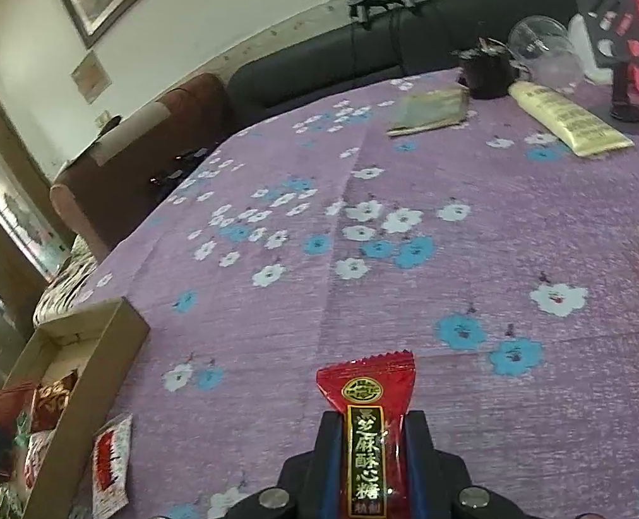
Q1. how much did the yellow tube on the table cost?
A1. Can't tell its price from the photo.

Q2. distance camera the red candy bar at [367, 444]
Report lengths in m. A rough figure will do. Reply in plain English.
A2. The red candy bar at [367, 444] sits 0.11 m from the camera.

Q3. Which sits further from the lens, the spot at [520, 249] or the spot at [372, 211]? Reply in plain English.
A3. Of the two, the spot at [372, 211] and the spot at [520, 249], the farther is the spot at [372, 211].

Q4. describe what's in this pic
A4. A gripper holds a red candy packet over a table with a purple floral cloth, with a box of wrapped snacks at left, a yellow tube and a dark cup toward the back, and sofas behind.

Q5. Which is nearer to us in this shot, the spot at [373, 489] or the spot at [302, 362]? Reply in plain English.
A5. Depth-wise, of the spot at [373, 489] and the spot at [302, 362], the nearer is the spot at [373, 489].

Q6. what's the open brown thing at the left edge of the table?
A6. a cardboard box

